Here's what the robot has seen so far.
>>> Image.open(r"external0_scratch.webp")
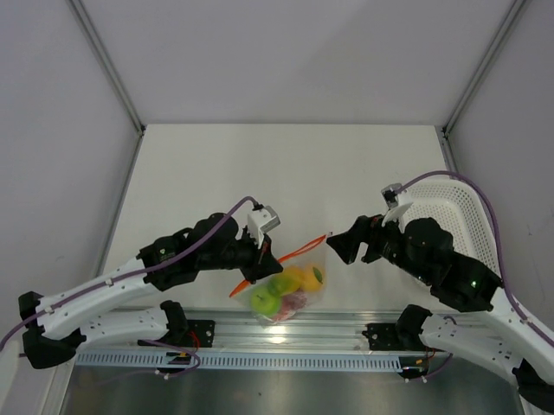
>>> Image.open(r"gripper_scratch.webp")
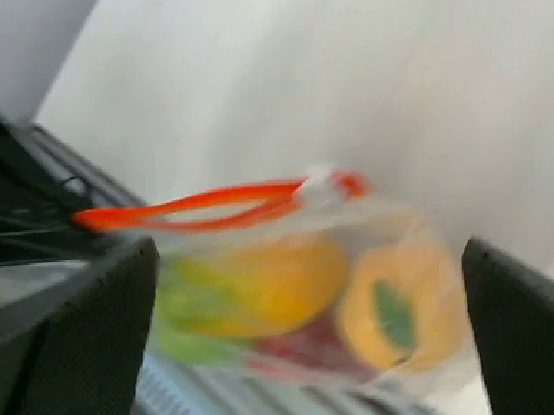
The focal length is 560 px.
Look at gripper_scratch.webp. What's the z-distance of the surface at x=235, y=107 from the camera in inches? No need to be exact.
about 21 inches
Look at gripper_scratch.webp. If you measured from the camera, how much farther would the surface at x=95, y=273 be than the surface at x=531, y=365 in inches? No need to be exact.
about 1 inch
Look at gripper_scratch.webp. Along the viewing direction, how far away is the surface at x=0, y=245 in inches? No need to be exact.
about 10 inches
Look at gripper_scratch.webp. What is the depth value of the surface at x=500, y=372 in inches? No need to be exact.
about 4 inches
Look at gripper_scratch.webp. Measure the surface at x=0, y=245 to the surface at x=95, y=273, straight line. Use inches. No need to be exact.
about 7 inches
